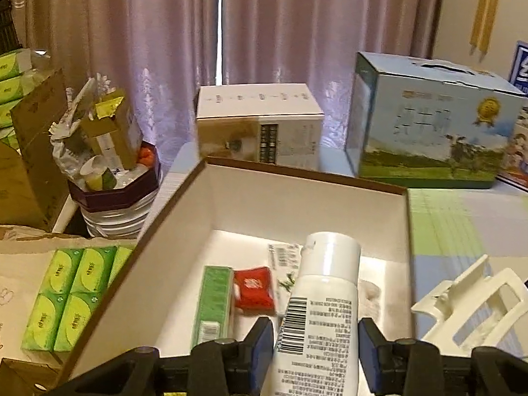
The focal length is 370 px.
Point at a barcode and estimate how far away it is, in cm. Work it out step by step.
Pixel: (292, 331)
Edges: (289, 353), (297, 297)
Apparent size = √((297 − 289)² + (353 − 297)²) = 57 px
Real size ≈ 2.3 cm
Depth = focal length × real size / apparent size = 370 × 2.3 / 57 = 14.9 cm
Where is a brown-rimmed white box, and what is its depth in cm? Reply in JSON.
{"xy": [232, 209], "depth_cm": 44.7}
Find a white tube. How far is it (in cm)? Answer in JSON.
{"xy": [311, 382], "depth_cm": 12.4}
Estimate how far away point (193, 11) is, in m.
1.115
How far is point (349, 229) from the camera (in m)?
0.440
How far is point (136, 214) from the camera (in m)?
0.947
